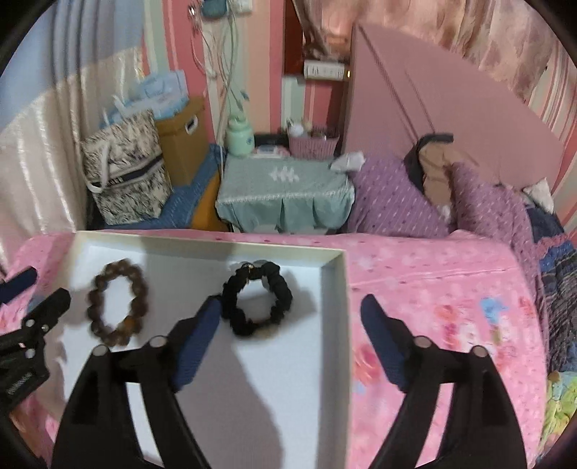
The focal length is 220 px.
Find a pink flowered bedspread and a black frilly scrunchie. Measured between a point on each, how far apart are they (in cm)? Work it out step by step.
Pink flowered bedspread: at (459, 290), depth: about 19.7 cm
Black frilly scrunchie: at (243, 328), depth: about 17.1 cm
Difference in the image plane: about 23.7 cm
Depth difference = 19.7 - 17.1 = 2.6 cm
Total distance = sqrt(difference in the image plane^2 + depth difference^2) = sqrt(23.7^2 + 2.6^2) = 23.8 cm
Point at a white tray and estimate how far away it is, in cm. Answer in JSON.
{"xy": [263, 403], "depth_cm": 14.3}
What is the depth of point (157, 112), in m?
0.522
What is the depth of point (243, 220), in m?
0.747
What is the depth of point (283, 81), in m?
0.687
